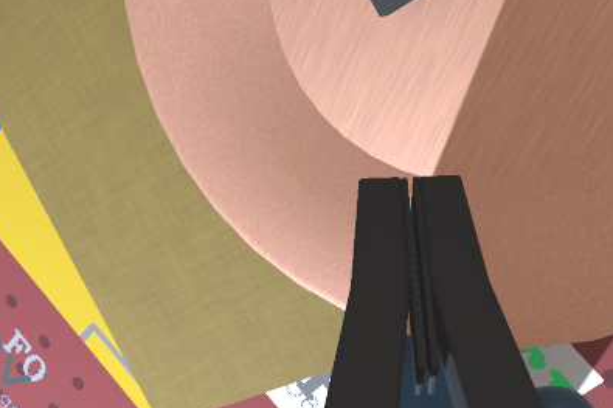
Input: Compute the lateral displacement of the plate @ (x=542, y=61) from the center of the fingertips.
Output: 4.4 cm right, roughly.
Input: Depth estimate for the plate, please.
Output: Roughly 19.7 cm from the viewpoint.
Input: What distance along the pointing axis separates the jaws from pixel (x=168, y=127)?
Output: Roughly 7.8 cm.
Input: Pixel (x=168, y=127) left of the gripper?
Output: yes
